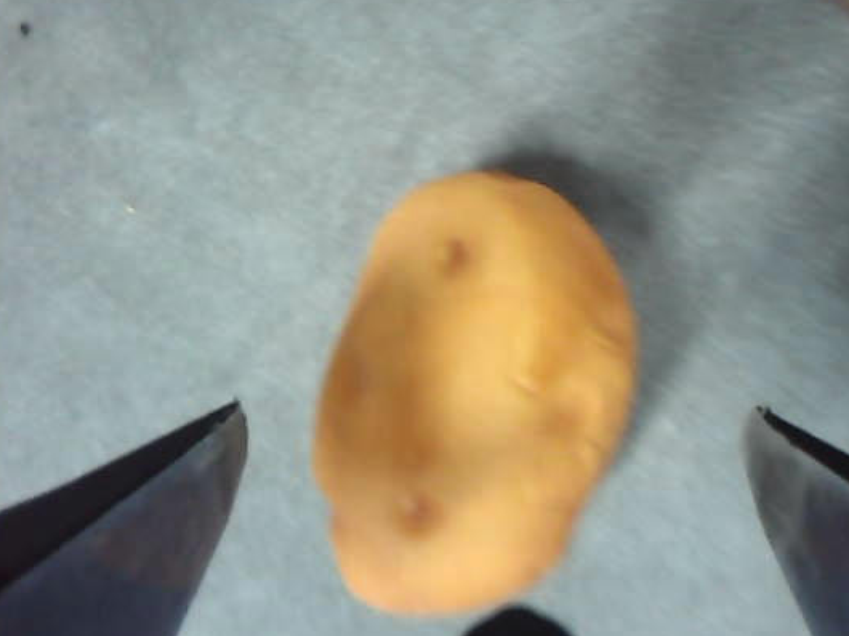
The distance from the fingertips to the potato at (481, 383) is 0.9 cm.
